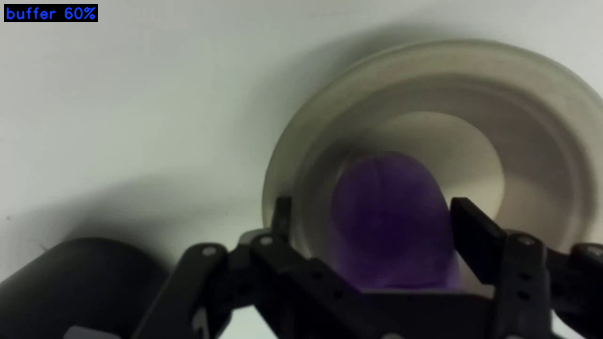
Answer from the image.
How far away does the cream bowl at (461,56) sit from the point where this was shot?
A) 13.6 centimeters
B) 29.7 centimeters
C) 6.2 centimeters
A

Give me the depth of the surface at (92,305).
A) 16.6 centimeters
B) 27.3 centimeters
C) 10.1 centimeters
A

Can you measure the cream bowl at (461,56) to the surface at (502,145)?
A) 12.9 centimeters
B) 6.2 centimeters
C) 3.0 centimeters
B

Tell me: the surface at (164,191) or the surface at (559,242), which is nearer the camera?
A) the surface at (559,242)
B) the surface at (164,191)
A

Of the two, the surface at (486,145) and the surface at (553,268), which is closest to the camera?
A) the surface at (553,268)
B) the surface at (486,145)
A

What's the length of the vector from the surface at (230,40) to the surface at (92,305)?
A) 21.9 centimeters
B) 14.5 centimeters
B

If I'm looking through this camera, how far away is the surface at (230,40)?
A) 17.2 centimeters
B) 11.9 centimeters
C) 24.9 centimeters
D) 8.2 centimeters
A

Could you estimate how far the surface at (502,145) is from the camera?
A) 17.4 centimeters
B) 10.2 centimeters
A

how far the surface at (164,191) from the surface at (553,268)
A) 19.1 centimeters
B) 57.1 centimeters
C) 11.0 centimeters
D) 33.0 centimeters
A

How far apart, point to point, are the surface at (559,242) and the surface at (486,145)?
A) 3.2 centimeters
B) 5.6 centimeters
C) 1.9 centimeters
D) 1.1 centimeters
B

